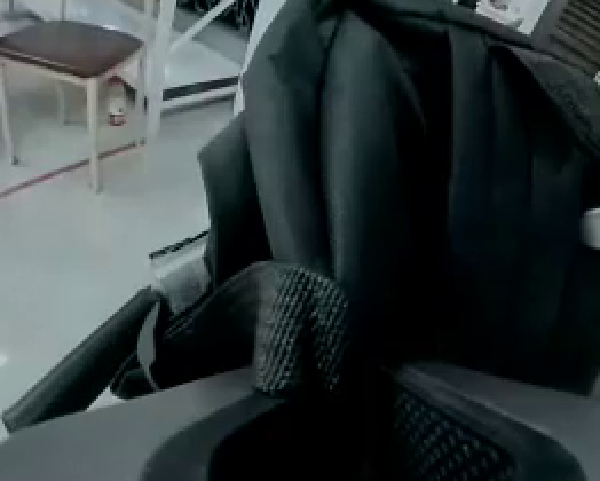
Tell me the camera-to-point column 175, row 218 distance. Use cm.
113.5cm
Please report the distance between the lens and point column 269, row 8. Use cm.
124.9cm
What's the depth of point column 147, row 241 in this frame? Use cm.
105.0cm
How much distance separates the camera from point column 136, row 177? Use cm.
119.4cm
